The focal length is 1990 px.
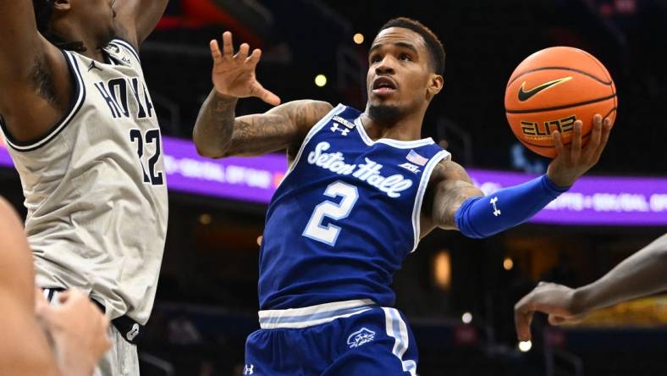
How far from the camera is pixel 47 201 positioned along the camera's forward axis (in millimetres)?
6699

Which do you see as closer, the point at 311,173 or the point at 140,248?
the point at 140,248

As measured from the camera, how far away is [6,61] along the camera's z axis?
6.01m

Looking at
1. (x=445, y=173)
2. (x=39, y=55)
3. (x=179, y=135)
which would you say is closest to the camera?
(x=39, y=55)

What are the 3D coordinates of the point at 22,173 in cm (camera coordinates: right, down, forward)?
(-107, -5, 687)

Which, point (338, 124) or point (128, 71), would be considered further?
point (338, 124)

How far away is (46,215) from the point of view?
21.9 feet

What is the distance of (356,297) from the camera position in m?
8.33

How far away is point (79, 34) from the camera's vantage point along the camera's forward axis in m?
7.19

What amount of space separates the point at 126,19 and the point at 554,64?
1790mm

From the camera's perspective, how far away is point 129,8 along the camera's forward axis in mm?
8422

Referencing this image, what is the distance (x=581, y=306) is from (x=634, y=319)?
27372 mm

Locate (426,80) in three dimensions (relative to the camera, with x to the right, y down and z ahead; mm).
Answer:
(441, -509, 9469)

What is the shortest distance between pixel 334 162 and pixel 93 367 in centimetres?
521

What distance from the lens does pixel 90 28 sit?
23.7 feet

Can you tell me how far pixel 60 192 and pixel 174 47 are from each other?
2575 cm

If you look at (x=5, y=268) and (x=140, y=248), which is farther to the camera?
(x=140, y=248)

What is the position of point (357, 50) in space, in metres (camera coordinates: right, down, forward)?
(0.39, -2.25, 32.53)

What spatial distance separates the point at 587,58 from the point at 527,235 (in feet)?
83.2

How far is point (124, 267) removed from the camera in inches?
263

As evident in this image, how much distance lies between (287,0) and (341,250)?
958 inches

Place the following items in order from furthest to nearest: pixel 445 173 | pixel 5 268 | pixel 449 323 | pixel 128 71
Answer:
pixel 449 323
pixel 445 173
pixel 128 71
pixel 5 268

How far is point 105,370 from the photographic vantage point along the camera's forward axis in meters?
6.57
